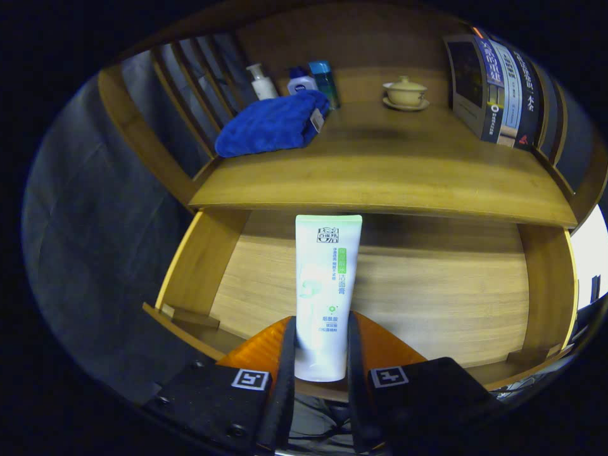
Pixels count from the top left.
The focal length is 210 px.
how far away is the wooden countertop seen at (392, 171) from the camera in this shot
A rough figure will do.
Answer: 21 cm
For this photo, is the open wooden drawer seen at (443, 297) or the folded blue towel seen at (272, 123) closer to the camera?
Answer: the open wooden drawer
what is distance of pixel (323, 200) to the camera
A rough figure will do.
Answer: 21 cm
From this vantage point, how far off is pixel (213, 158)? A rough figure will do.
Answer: 36 cm
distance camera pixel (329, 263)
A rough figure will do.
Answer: 12 cm
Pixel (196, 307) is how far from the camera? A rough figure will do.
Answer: 30 cm
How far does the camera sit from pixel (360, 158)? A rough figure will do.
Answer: 24 cm
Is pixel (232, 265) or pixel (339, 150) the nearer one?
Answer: pixel (339, 150)
